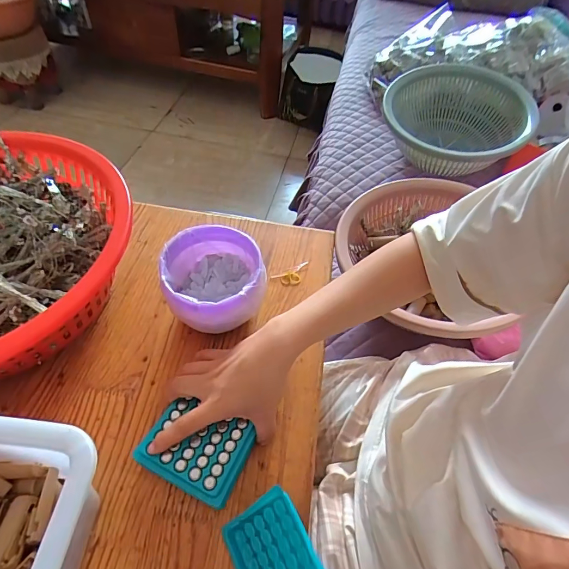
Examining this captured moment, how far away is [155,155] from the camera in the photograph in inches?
57.86

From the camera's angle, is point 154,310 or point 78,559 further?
point 154,310

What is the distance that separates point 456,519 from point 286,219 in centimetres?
119.1

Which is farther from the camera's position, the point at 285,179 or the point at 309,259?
the point at 285,179

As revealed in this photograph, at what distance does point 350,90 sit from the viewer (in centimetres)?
100.1

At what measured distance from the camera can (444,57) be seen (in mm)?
830

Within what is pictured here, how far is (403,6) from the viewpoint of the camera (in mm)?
1252

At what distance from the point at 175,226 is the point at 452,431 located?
1.447 feet

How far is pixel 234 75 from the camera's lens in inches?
63.80

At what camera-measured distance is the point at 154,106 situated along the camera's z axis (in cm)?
165.2

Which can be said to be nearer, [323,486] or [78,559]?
[78,559]

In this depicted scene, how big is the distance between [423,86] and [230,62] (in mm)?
1096

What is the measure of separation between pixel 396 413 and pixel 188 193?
1.231 metres

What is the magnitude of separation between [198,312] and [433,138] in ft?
2.292

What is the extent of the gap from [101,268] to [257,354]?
16.8 cm

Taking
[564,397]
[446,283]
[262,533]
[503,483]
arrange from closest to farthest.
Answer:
[564,397] → [503,483] → [262,533] → [446,283]

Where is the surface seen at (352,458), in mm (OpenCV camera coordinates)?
(77, 197, 431)

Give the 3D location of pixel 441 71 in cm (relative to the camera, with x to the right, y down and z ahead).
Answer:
(32.2, -43.8, 76.6)

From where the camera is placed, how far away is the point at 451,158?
2.148ft

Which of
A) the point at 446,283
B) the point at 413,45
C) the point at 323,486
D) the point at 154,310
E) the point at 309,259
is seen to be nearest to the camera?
the point at 446,283

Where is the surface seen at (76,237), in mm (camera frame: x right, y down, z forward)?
(-231, -53, 420)

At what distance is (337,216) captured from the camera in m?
0.760

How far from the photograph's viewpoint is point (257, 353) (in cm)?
34.3
